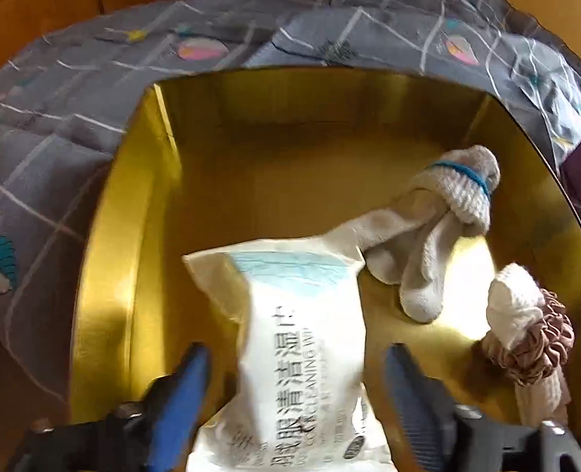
### From the camera, how far is the spot at pixel x=343, y=184? In centimetres, please. No need to be exact. Digits only.
21

### How far into the scene is the spot at pixel x=211, y=158, counting from the camera? In centimetres, please. No need to be exact. Digits only.
22

### How far from the camera would you say the spot at pixel x=541, y=80 is? In centimetres, please. No need to be exact. Digits only.
37

